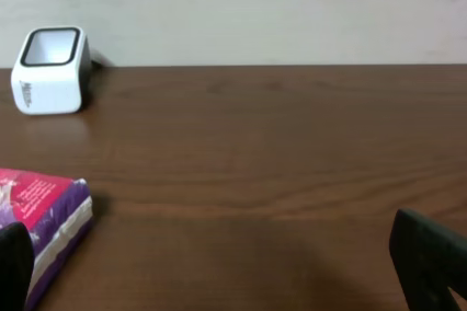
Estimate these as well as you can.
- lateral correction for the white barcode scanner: left
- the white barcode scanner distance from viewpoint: 0.474 meters
